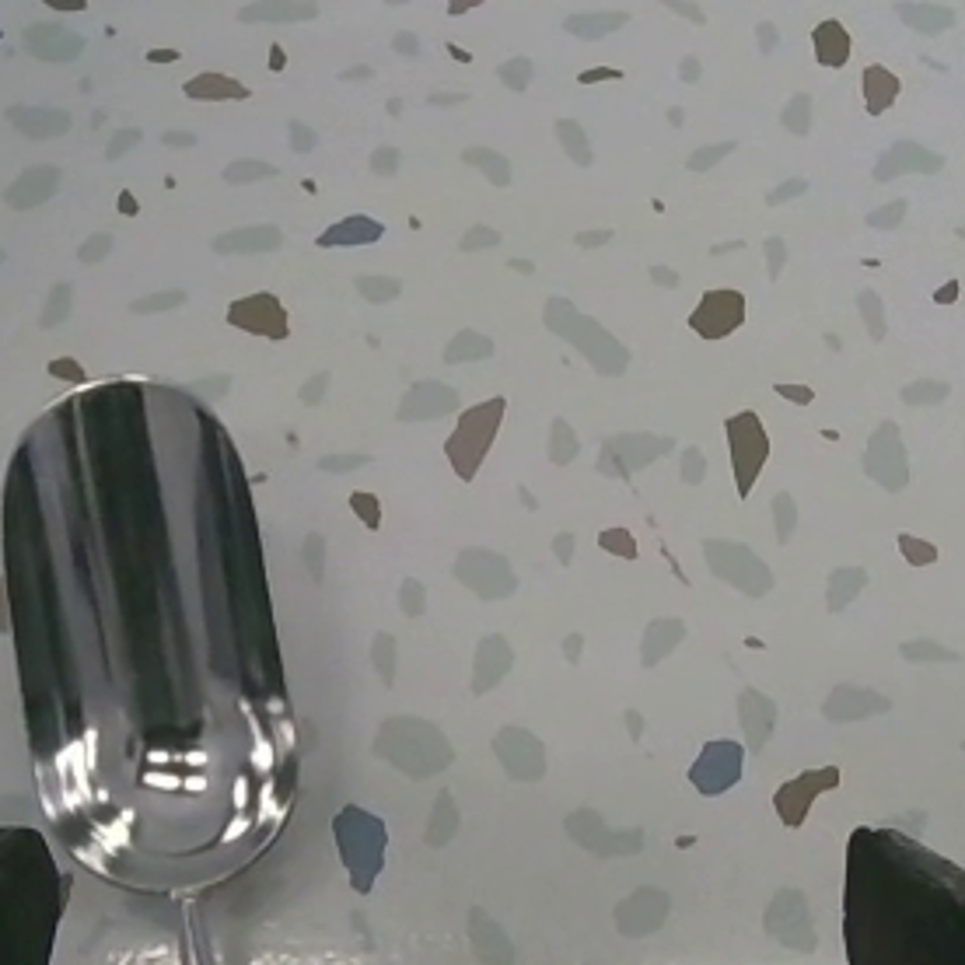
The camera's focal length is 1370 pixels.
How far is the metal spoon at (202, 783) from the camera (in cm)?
29.0
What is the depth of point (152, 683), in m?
0.29
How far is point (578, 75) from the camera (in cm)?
42.5
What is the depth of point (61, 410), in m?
0.30
